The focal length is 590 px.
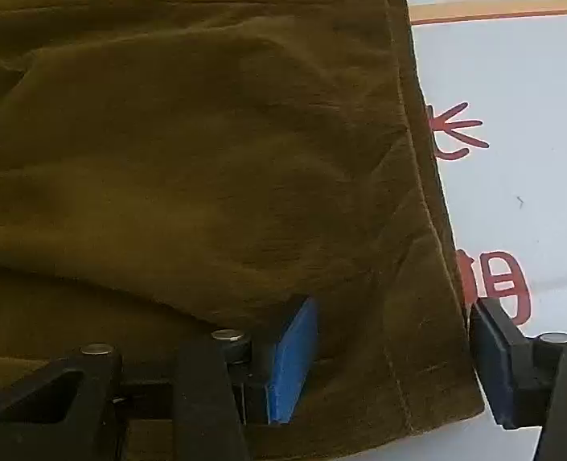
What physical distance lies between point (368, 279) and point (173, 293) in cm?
5.3

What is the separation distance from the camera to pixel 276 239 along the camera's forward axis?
0.181 meters

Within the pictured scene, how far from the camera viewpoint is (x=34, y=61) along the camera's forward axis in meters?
0.235

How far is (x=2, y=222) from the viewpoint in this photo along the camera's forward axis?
0.176 metres

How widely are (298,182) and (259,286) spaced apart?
1.84 inches

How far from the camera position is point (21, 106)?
0.723 feet

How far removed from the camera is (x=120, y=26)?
24.7 centimetres

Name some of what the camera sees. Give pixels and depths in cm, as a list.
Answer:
- brown trousers [89, 84]: 22.2 cm

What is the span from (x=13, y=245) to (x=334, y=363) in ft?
0.319

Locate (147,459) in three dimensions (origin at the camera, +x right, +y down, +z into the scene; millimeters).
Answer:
(-35, 56, 138)

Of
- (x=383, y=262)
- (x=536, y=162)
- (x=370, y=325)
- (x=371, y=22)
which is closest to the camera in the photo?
(x=370, y=325)

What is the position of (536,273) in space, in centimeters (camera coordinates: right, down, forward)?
(7.5, 1.4, 16.9)

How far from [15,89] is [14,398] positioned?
18.1cm

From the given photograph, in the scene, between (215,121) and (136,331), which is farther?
(215,121)

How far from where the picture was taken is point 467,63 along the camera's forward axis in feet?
0.730

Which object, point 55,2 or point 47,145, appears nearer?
point 47,145

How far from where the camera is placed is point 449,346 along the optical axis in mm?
136

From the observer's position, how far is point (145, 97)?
217mm
